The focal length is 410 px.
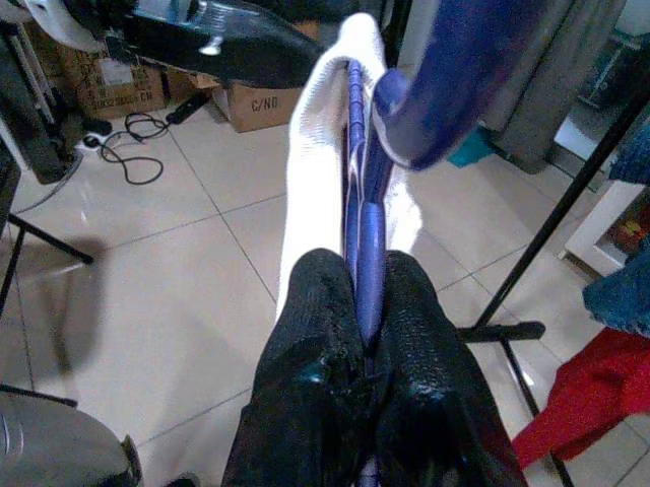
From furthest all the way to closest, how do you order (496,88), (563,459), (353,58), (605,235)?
(605,235) > (563,459) > (353,58) > (496,88)

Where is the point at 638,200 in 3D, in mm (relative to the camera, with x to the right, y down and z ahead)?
(822, -105, 1056)

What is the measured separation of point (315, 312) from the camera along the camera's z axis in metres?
0.067

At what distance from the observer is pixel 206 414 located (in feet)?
2.876

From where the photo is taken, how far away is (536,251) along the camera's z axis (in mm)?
815

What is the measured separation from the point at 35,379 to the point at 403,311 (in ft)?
3.613

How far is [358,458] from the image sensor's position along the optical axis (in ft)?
0.204

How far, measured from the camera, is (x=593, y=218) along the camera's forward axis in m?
1.140

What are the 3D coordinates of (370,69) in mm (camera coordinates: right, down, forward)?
(14, -53, 126)

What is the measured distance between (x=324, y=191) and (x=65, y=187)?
1.477m

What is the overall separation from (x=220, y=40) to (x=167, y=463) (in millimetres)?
891

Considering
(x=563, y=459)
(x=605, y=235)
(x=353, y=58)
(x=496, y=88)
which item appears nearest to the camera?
(x=496, y=88)

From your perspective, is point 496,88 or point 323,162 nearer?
point 496,88

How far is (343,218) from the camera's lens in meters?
0.123

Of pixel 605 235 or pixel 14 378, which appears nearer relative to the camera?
pixel 14 378

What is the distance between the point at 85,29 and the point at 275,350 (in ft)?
0.488

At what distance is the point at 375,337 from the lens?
0.069 meters

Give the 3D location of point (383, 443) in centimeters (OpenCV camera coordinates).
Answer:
(0.9, 3.1, 6.1)

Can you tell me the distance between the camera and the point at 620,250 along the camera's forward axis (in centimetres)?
115.9

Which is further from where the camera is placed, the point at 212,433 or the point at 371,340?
the point at 212,433

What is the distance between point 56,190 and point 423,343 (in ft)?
5.069

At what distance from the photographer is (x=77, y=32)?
15.1cm

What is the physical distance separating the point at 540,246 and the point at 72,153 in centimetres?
148.2
